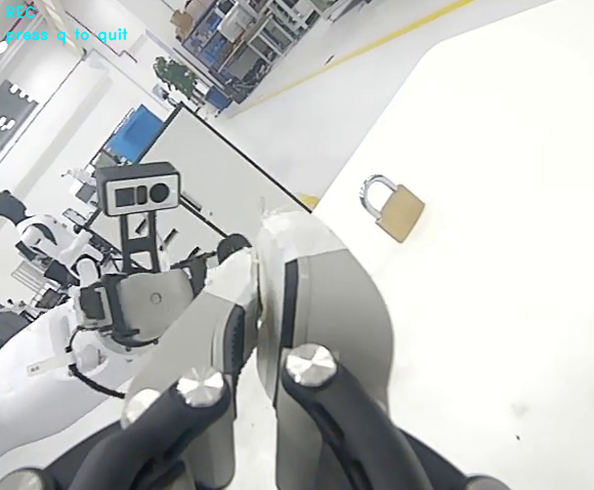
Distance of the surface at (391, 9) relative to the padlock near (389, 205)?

Measured in 3D, the distance from the padlock near (389, 205) to the surface at (391, 9) is 409.5 cm.

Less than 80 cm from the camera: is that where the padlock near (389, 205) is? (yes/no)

yes

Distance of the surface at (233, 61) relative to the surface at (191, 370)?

The vector from the surface at (191, 370) to the surface at (233, 61) has a length of 615.9 cm.

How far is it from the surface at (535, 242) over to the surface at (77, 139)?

The distance separating the surface at (535, 242) and the surface at (77, 139) is roughly 642.8 cm.

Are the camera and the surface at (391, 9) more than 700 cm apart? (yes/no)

no

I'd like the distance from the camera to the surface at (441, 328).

Looking through the camera, the surface at (441, 328) is about 36.4 cm away.

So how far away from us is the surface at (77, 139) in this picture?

The range from the camera to the surface at (77, 139) is 593.5 cm.

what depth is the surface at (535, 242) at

The surface at (535, 242) lies at roughly 34.4 cm from the camera.

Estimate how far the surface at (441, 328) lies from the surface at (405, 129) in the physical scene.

In the real scene, the surface at (405, 129) and the surface at (441, 328) are separated by 32.8 cm, point to point.

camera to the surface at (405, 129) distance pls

The surface at (405, 129) appears at a camera distance of 62.0 cm.

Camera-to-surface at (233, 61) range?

The z-distance from the camera to the surface at (233, 61) is 578.6 cm.

